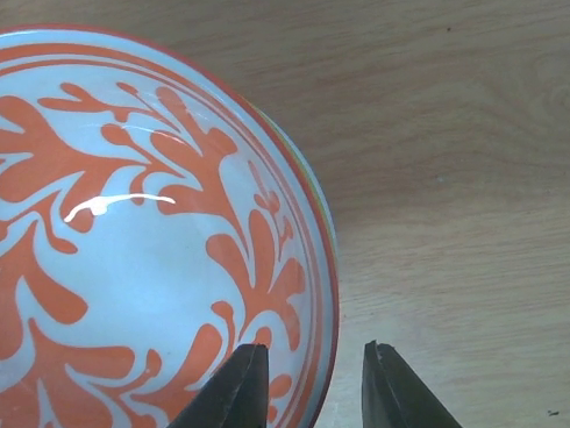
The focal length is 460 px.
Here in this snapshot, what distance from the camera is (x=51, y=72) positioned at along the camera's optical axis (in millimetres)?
110

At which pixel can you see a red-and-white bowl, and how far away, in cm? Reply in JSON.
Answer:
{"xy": [119, 257], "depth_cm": 14.3}

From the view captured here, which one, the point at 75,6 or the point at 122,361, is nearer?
the point at 122,361

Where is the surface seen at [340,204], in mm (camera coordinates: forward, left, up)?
(171, -21, 4)

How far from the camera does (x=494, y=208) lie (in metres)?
0.16

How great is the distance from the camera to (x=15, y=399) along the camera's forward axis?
0.438ft

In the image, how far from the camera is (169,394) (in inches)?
5.55

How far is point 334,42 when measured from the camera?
6.51 inches

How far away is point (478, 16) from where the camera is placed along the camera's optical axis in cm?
15.6

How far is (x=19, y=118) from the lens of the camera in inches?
4.68

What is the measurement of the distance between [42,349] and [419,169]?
136 mm

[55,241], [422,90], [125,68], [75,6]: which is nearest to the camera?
[125,68]

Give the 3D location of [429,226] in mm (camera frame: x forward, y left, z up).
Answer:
(166, -53, -5)

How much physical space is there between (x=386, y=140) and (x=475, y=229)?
0.05 m

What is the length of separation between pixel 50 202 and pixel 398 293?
0.12m

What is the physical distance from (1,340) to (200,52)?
0.12m

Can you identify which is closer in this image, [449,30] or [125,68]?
[125,68]

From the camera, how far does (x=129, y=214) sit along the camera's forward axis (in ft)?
0.46
